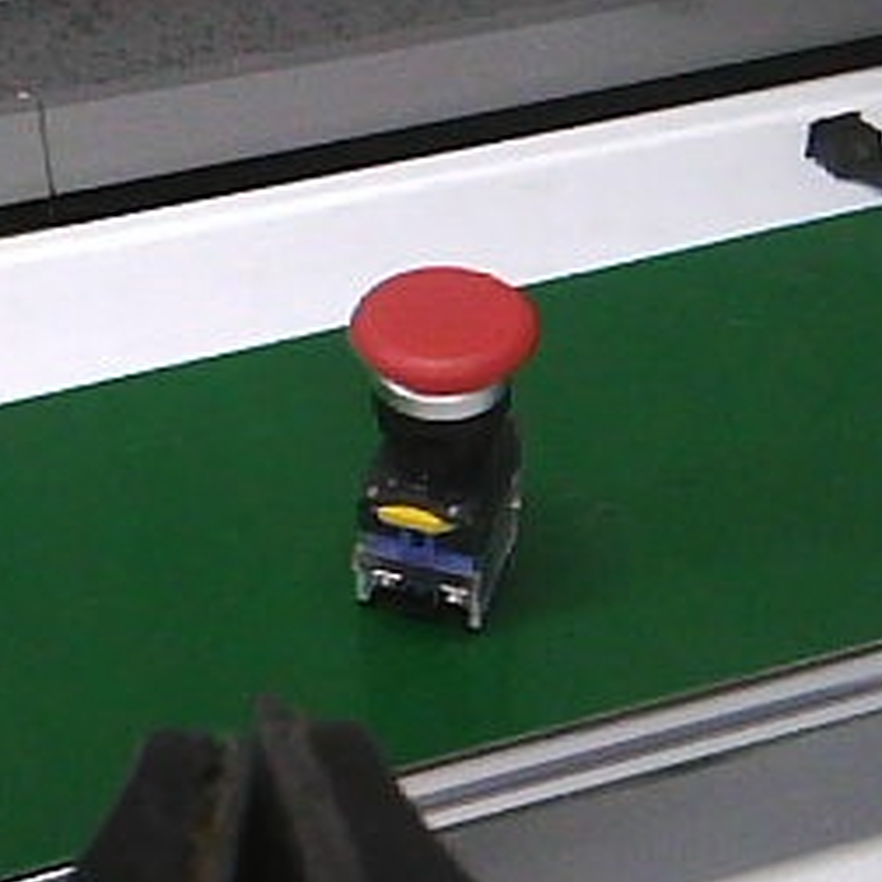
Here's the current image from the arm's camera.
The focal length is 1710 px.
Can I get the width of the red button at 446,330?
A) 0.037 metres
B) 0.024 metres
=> A
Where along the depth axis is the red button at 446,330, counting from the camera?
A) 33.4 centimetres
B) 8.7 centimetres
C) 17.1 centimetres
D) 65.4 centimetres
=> A
